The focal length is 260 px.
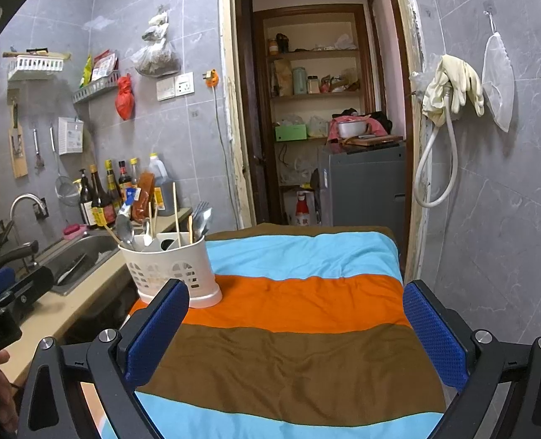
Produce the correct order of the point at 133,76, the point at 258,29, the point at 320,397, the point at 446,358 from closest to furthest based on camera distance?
the point at 446,358 < the point at 320,397 < the point at 133,76 < the point at 258,29

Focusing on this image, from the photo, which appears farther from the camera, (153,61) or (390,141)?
(390,141)

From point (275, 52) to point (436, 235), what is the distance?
1.89 metres

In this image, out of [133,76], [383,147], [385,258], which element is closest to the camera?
[385,258]

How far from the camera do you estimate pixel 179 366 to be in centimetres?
31.6

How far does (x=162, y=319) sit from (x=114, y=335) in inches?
0.87

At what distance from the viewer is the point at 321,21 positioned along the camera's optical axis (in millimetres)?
1761

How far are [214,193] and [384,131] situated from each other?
1.35 metres

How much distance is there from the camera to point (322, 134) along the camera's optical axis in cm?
206.5

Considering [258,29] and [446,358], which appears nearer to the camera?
[446,358]

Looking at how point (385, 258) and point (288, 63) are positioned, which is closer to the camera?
point (385, 258)

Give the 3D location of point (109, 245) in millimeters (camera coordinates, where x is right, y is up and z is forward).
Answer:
(-649, -109, 881)

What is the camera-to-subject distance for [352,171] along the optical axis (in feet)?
4.14

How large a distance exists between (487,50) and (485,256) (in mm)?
627

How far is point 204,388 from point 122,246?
312 millimetres

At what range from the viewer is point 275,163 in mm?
2186

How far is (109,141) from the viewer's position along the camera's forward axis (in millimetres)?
1010

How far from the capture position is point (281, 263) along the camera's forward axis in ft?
1.85

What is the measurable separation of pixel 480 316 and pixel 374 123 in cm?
144.3

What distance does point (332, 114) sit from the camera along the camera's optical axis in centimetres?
200.2

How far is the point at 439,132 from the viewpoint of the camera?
0.78 m

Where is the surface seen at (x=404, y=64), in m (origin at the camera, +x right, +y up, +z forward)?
(0.531, 0.629, 0.797)

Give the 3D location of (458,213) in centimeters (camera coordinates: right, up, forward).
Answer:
(70.7, 1.6, 78.2)
